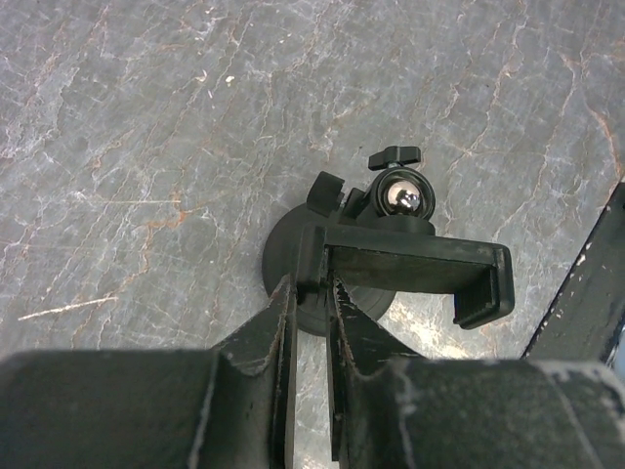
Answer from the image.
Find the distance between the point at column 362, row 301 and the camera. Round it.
30 cm
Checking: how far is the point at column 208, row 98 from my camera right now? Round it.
34 cm
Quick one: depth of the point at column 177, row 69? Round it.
34 cm
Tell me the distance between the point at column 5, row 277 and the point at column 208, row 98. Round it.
21 cm
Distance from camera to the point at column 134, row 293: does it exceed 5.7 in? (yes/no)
Yes
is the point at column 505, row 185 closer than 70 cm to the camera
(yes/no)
Yes
